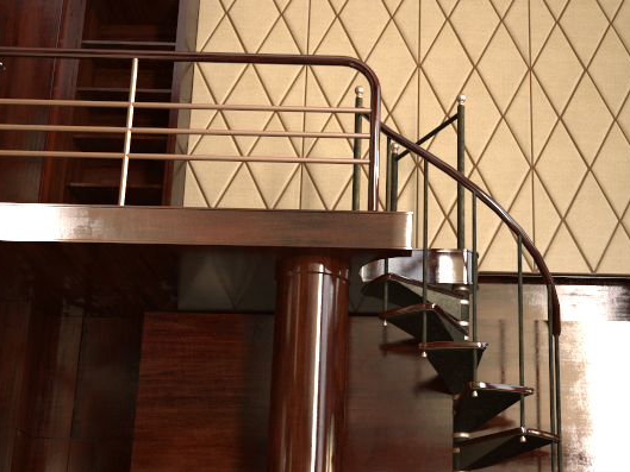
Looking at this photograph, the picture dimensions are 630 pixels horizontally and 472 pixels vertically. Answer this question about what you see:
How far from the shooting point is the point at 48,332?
5.34 m

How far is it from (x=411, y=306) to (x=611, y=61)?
2.24 meters

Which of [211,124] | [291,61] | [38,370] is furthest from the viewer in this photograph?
[211,124]

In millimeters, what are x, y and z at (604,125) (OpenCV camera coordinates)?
(1542, -594, 5576)

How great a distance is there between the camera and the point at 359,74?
5.78 meters

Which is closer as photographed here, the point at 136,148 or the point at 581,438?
the point at 581,438

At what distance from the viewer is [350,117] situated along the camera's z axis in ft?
18.7

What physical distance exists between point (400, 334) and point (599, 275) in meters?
1.27

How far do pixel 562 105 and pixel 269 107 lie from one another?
185 cm

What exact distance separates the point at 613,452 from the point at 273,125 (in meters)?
2.49

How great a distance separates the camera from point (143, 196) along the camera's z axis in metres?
5.47

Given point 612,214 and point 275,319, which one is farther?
point 612,214

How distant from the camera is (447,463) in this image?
14.5ft

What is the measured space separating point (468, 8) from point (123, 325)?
2.53 m

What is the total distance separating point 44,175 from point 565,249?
8.47 ft

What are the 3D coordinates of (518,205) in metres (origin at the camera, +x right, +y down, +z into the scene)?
(1.06, -0.16, 5.44)

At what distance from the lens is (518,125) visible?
5608 millimetres

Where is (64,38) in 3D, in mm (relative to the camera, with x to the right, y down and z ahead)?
(-1237, -978, 5538)

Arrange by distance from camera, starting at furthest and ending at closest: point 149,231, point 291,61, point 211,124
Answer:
1. point 211,124
2. point 291,61
3. point 149,231

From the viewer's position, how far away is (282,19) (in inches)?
233

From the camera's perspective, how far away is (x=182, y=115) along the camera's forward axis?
556 centimetres

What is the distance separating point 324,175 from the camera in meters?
5.57

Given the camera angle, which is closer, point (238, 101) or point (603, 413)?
point (603, 413)
